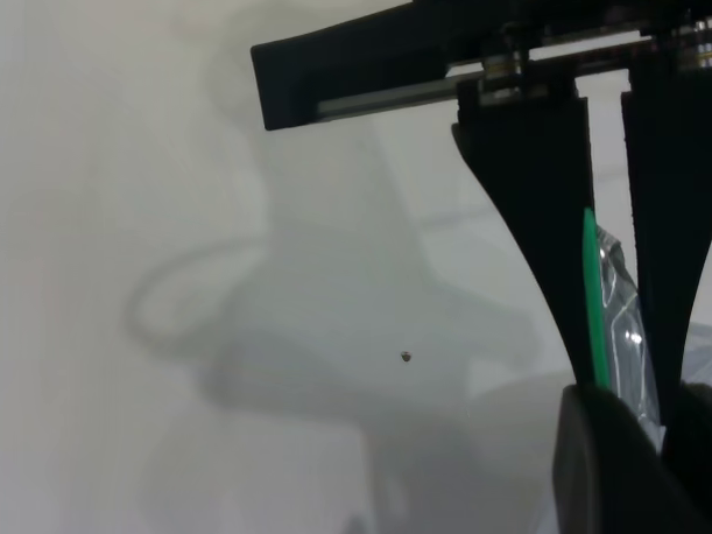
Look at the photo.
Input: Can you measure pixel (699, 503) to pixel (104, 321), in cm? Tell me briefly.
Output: The real-world distance between pixel (699, 503) and pixel (104, 321) is approximately 25.3 centimetres.
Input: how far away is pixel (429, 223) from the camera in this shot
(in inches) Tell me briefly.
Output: Pixel (429, 223) sits 13.6 inches from the camera.
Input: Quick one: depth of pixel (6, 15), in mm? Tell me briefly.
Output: Measured from the camera, pixel (6, 15) is 363 millimetres away.
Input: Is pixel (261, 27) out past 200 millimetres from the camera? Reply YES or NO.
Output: YES.
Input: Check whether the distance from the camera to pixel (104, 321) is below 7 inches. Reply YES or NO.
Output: NO.
